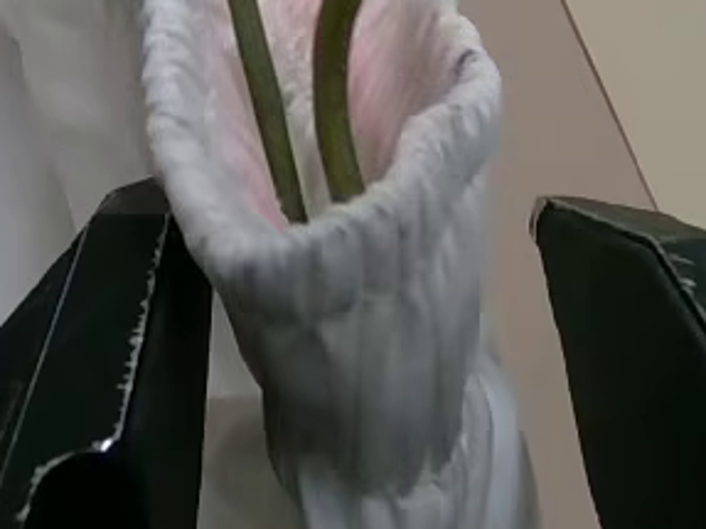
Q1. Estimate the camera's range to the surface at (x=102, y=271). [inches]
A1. 2.8 inches.

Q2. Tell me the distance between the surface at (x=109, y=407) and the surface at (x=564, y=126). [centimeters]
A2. 26.3 centimeters.

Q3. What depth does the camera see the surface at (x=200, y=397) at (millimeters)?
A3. 78 millimeters.

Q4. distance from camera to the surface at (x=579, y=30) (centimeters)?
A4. 32.0 centimeters.

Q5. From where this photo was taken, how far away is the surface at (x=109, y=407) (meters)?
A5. 0.063 meters.

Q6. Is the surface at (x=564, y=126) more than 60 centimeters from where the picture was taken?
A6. No.

